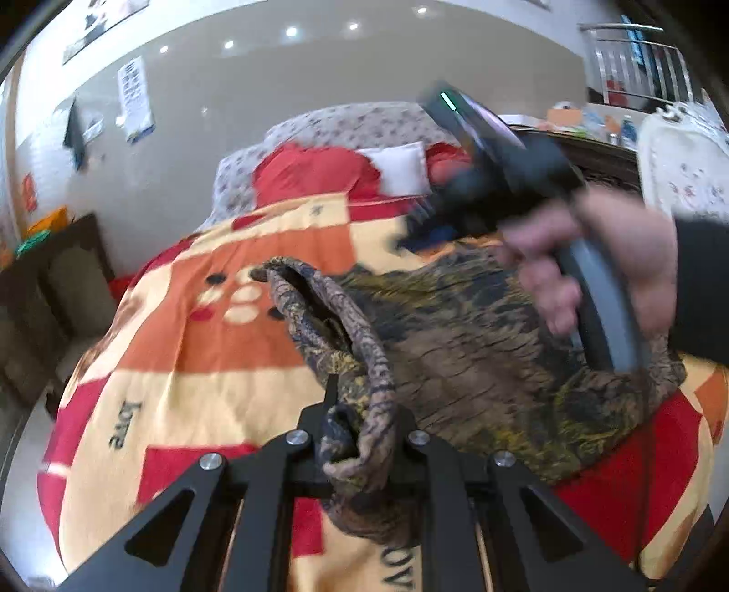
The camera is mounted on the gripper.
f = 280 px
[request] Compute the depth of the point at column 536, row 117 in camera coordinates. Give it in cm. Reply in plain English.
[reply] Estimated at 116 centimetres.
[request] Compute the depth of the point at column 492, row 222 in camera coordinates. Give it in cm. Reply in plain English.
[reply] Estimated at 16 centimetres.
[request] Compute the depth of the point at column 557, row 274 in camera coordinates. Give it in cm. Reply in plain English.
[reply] Estimated at 14 centimetres.
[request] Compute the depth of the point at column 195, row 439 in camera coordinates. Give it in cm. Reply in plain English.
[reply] Estimated at 18 centimetres.
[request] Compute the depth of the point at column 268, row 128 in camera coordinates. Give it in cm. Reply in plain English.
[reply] Estimated at 108 centimetres.
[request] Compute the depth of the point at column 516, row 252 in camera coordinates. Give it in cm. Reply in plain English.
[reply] Estimated at 15 centimetres.
